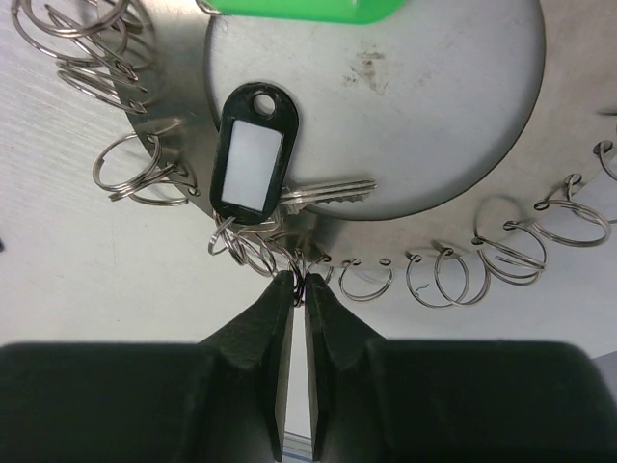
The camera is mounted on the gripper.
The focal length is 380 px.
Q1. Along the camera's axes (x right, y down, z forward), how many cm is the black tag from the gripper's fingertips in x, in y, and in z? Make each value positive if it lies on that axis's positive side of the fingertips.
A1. (-1.0, -4.6, -3.6)

